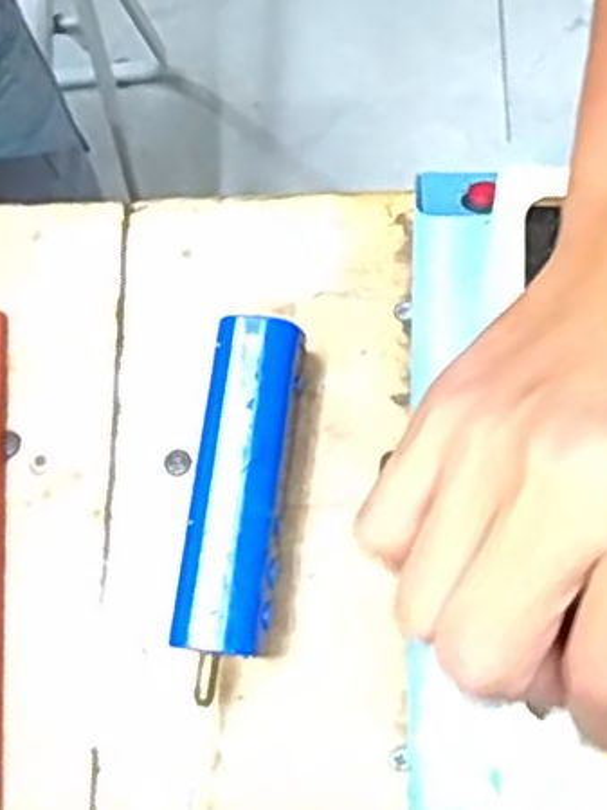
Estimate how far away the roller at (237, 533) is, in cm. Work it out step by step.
Endpoints: (262, 314), (204, 706)
True span ~ 15.4 cm
Span in the image = sqrt((262 - 204)**2 + (706 - 314)**2) = 396 px
Focal length ~ 1100 px
Depth = focal length * true span / span in the image = 1100 * 15.4 / 396 = 42.8 cm
